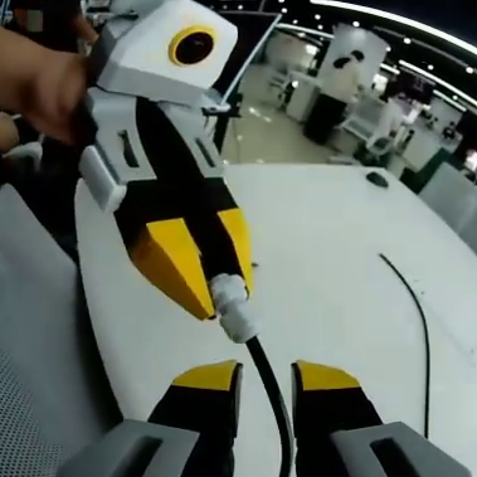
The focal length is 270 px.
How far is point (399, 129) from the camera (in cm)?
280.4
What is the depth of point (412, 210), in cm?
86.5
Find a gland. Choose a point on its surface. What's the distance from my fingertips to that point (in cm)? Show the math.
Where the fingertips would meet: pixel (263, 355), depth ≈ 12.5 cm
Gland: pixel (230, 303), depth ≈ 11.5 cm
Forward = object depth - fingertip depth = 11.5 - 12.5 = -1.0 cm
Right of the fingertips ≈ -1.5 cm
Down from the fingertips ≈ -3.1 cm
Straight-line distance = √(forward² + right² + down²) = √((-1.0)² + (-1.5)² + (-3.1)²) = 3.6 cm
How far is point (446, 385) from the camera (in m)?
0.34
